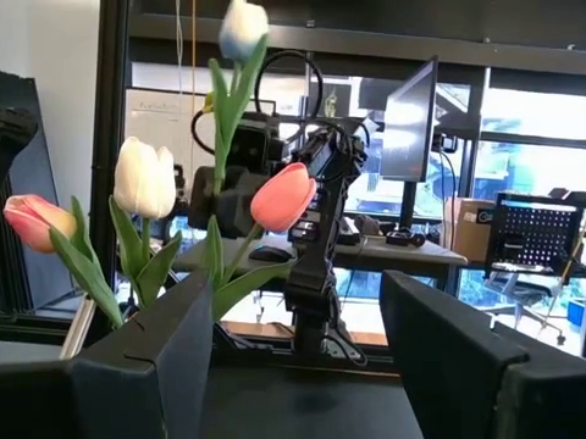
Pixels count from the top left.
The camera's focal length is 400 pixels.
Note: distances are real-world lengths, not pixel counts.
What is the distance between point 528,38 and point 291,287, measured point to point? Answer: The distance is about 391 cm.
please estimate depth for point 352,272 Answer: Close to 104 cm.
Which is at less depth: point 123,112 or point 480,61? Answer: Point 123,112 is closer.
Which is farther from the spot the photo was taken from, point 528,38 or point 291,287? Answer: Point 528,38 lies farther out.
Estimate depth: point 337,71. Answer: 348 cm or so.
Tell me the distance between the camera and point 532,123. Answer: Its depth is about 358 cm.
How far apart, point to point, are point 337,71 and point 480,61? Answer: Close to 125 cm.
